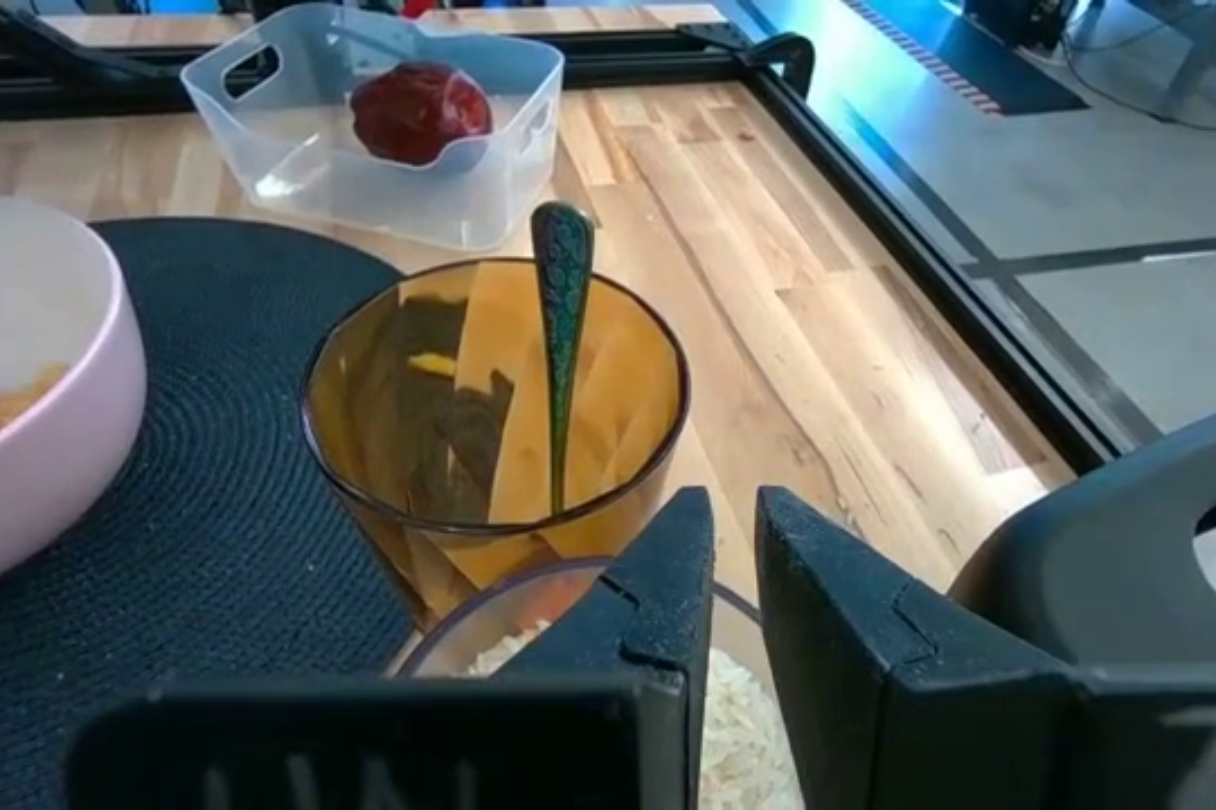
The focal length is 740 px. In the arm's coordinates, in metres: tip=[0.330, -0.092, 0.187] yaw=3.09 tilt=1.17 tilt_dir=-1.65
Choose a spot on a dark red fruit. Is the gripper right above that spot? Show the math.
Dark red fruit: pixel (419, 106)
Where the gripper would land: below the picture
Offset right in the picture ~ -0.164 m
Offset up in the picture ~ 0.389 m
Picture right, in the arm's axes = (cos(yaw), sin(yaw)) = (cos(3.09), sin(3.09)) = (-0.999, 0.052)
Picture up, in the arm's axes = (-sin(yaw), cos(yaw)) = (-0.052, -0.999)
Move = offset right * picture right + offset up * picture up = -0.164 * (-0.999, 0.052) + 0.389 * (-0.052, -0.999) = (0.144, -0.397) m
Goal = tip + move = (0.330, -0.092) + (0.144, -0.397) = (0.474, -0.489) m
Distance to move = sqrt(0.144**2 + (-0.397)**2) = 0.422 m
Lined up (within 0.02 m)? 0.422 >= 0.02, so no
